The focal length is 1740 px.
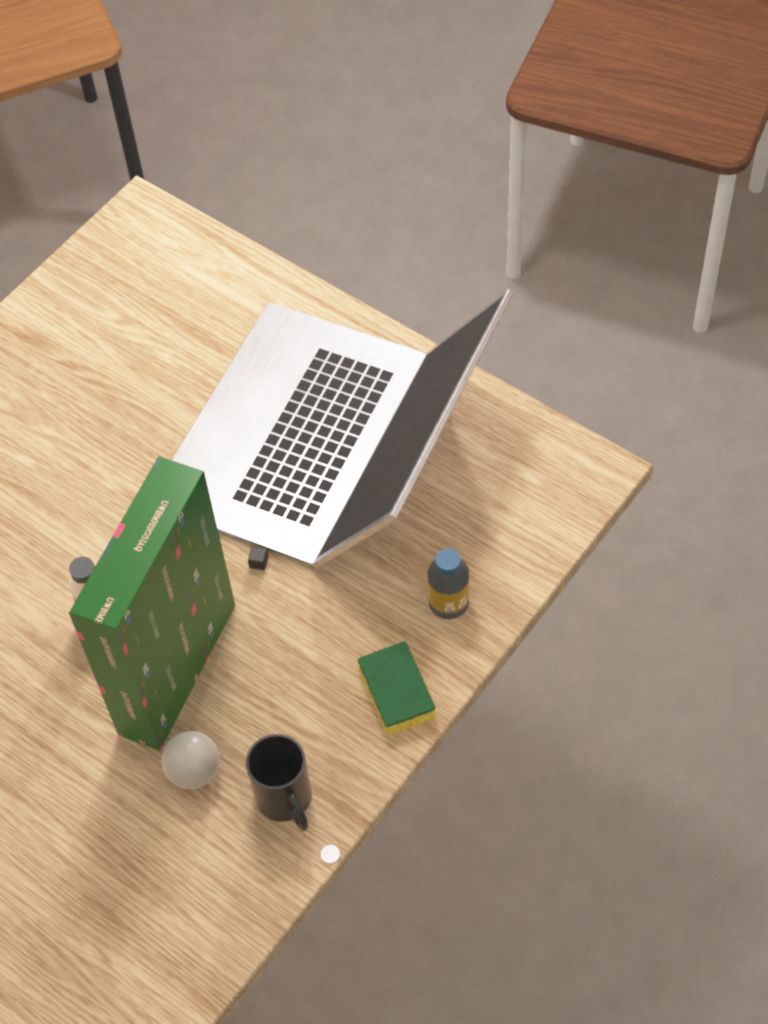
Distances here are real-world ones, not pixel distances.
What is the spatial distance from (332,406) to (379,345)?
0.118 meters

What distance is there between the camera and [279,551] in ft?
7.173

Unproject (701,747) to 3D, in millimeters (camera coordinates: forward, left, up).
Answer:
(2865, -524, -388)

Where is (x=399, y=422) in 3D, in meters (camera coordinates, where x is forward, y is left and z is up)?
(2.228, -0.020, 0.115)

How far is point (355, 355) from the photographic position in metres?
2.346

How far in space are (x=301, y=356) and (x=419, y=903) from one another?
932 millimetres

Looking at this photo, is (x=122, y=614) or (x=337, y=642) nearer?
(x=122, y=614)

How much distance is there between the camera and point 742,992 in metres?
2.647

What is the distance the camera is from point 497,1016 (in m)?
2.643

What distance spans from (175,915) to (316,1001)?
786 millimetres

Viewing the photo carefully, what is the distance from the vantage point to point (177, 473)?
190.3cm

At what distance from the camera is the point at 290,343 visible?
2.361 meters

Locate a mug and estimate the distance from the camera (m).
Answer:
[280,770], 2.036 m

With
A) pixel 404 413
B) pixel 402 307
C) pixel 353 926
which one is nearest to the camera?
pixel 404 413

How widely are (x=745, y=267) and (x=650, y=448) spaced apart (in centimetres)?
47.6

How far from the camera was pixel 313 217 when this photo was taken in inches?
138.45

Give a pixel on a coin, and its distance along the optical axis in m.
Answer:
(330, 854), 1.980 m

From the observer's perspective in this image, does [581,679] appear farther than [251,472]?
Yes

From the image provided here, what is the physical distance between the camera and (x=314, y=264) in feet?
11.321
